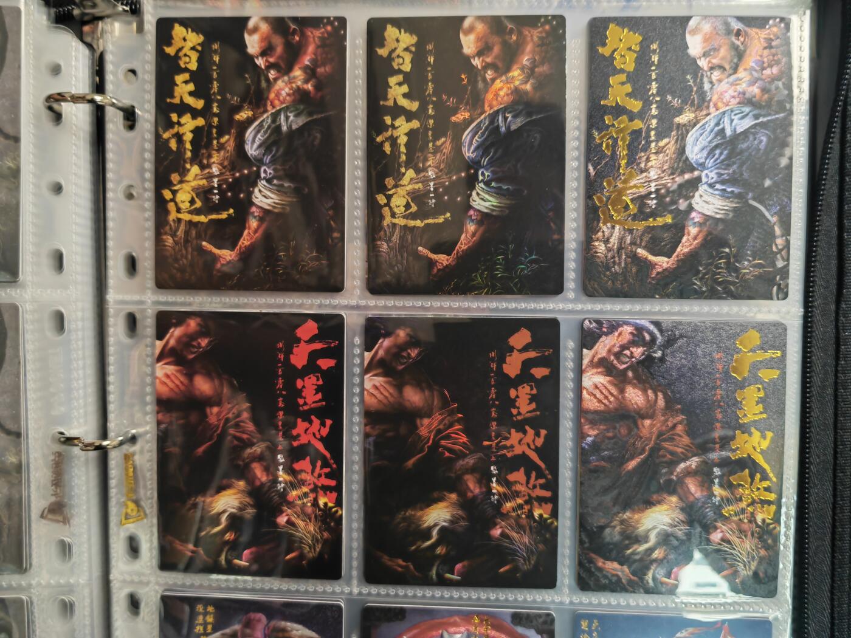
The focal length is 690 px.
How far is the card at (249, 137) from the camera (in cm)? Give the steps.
Edges: (249, 17), (249, 290)
Actual span ≈ 8.9 cm
Span in pixels = 290 − 17 = 273 px
Distance from the camera = focal length × actual span / span in pixels = 690 × 8.9 / 273 = 22.5 cm
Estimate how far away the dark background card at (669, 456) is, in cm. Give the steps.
Edges: (675, 322), (675, 593)
Actual span ≈ 8.6 cm
Span in pixels = 593 − 322 = 271 px
Distance from the camera = focal length × actual span / span in pixels = 690 × 8.6 / 271 = 21.9 cm
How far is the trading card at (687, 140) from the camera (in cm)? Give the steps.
Edges: (692, 15), (690, 299)
Actual span ≈ 8.9 cm
Span in pixels = √((692 − 690)² + (299 − 15)²) = 284 px
Distance from the camera = focal length × actual span / span in pixels = 690 × 8.9 / 284 = 21.6 cm
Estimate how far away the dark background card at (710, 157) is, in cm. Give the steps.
Edges: (693, 15), (691, 298)
Actual span ≈ 8.9 cm
Span in pixels = √((693 − 691)² + (298 − 15)²) = 283 px
Distance from the camera = focal length × actual span / span in pixels = 690 × 8.9 / 283 = 21.7 cm
